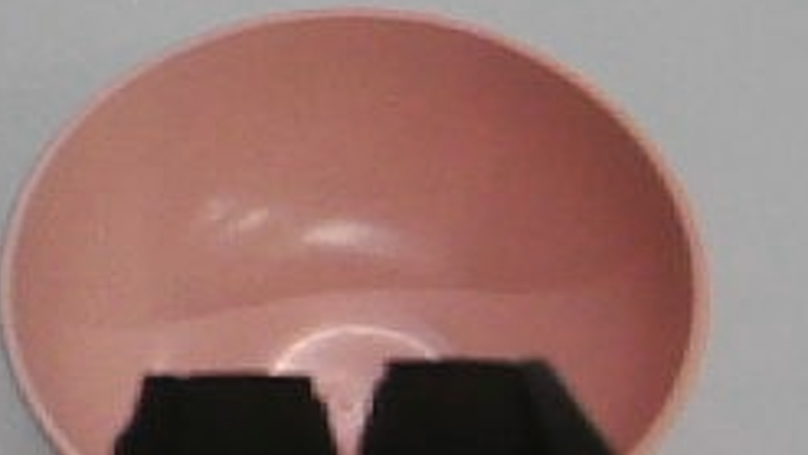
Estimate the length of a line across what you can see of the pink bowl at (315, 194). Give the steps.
Physical span ≈ 14.9 cm
Edge pixels: (5, 253), (692, 228)
Span in pixels = √((692 − 5)² + (253 − 228)²) = 687 px
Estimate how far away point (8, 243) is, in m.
0.348
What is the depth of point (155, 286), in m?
0.376
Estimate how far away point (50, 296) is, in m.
0.356
